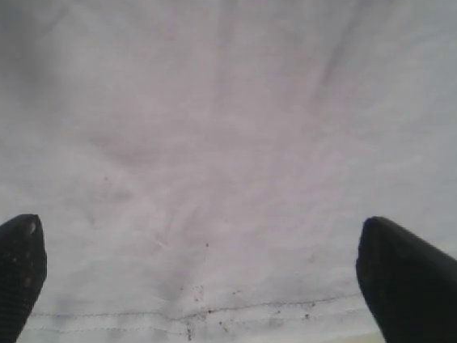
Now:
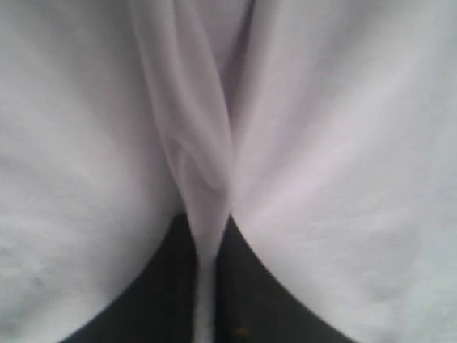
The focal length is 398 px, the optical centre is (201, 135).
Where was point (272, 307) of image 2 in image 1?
on the gripper
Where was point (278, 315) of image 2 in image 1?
on the gripper
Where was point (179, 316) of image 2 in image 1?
on the gripper
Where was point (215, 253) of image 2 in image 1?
on the gripper
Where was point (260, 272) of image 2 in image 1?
on the gripper
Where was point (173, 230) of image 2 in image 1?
on the gripper
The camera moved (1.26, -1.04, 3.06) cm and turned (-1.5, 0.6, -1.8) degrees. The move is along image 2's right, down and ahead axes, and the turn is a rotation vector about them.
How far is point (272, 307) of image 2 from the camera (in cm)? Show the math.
In image 1: it moves with the camera, so can't triangulate
Estimated depth ≈ 7.2 cm
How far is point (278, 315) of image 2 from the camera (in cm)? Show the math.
In image 1: it moves with the camera, so can't triangulate
Estimated depth ≈ 6.9 cm
